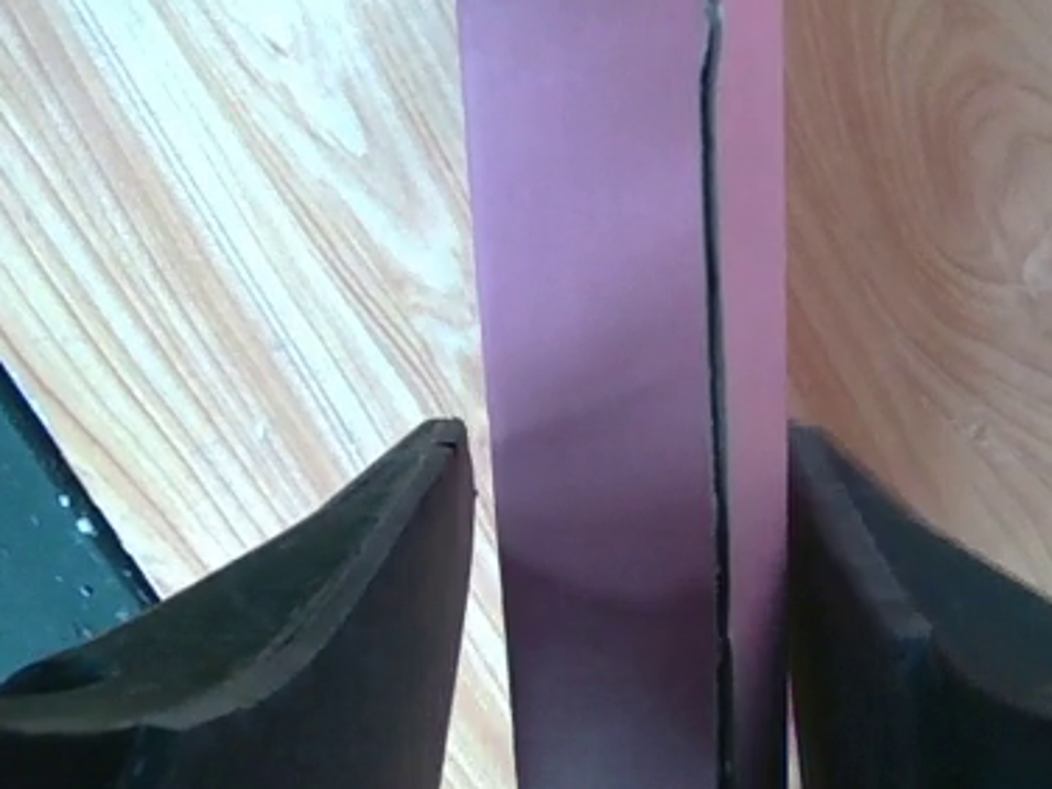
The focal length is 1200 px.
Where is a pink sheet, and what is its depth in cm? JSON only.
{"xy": [619, 46], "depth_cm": 9.6}
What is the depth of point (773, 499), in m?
0.110
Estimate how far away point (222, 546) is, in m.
0.215
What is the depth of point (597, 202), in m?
0.100
